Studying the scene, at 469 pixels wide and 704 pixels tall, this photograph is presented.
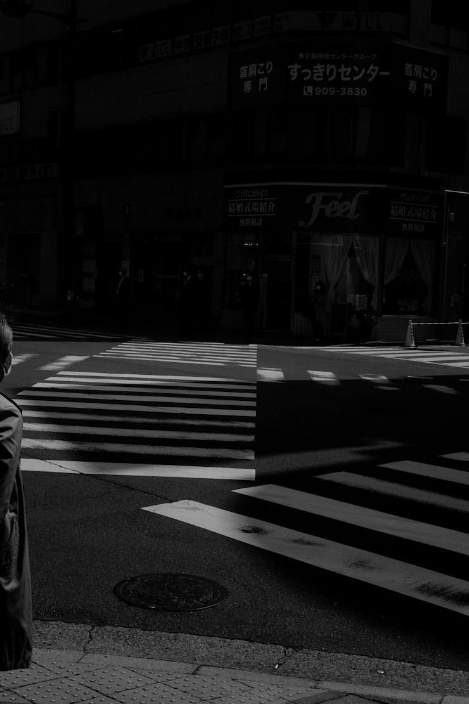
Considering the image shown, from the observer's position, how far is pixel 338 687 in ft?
16.3

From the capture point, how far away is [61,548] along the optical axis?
291 inches

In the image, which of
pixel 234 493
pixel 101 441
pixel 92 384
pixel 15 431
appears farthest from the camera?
pixel 92 384

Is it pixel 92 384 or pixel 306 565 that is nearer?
pixel 306 565

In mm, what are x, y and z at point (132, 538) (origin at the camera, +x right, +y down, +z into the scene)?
(-783, 1433, 7727)

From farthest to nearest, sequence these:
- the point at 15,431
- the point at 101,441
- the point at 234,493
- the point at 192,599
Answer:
the point at 101,441
the point at 234,493
the point at 192,599
the point at 15,431

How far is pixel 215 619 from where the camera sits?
6.07 m

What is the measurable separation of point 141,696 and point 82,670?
45 cm

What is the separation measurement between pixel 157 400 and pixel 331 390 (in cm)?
356

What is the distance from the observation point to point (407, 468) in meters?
10.7

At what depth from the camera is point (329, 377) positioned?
1961 cm

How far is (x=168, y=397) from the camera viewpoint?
15610mm

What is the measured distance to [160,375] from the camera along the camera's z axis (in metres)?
18.7

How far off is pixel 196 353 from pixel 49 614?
59.1ft

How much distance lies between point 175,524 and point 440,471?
11.7 feet

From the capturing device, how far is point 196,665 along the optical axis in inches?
205

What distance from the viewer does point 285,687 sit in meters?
4.92

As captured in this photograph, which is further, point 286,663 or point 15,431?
point 286,663

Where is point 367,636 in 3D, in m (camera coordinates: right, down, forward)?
(0.78, 1.67, 5.92)

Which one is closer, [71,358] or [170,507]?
[170,507]

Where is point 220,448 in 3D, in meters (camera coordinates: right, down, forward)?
(-0.16, 1.10, 11.48)

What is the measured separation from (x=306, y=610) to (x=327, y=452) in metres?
5.27

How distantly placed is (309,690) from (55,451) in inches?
257
